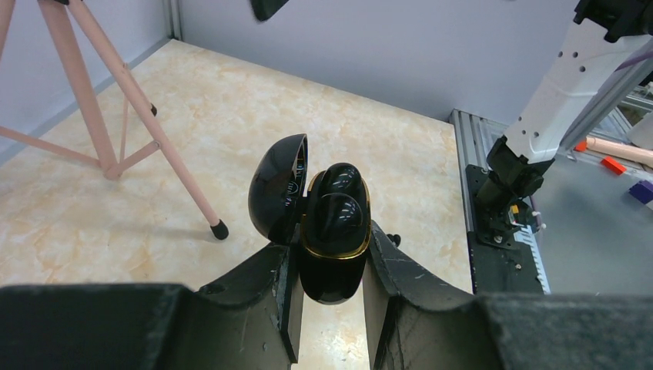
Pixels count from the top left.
Question: is the spot at column 94, row 189 behind the spot at column 334, row 278 depth-wise
Answer: Yep

Question: Depth check: is the glossy black charging case in front of the spot at column 370, row 75 from the camera's point of view?
Answer: Yep

